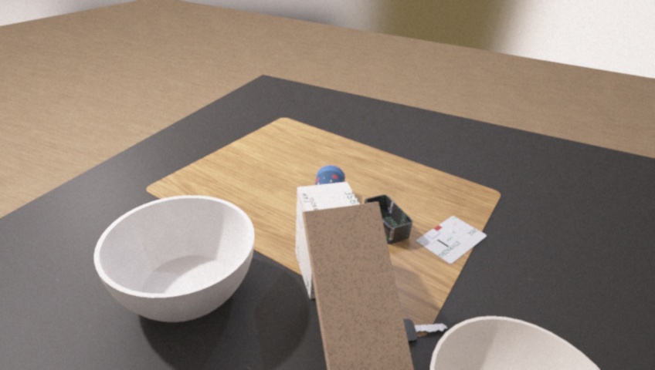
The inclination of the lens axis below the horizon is 34 degrees.
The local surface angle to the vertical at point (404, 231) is 0 degrees.
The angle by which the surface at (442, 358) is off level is 59 degrees.
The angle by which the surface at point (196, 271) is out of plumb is 90 degrees.
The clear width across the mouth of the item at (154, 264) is 14 cm.
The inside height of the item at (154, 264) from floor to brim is 6 cm.
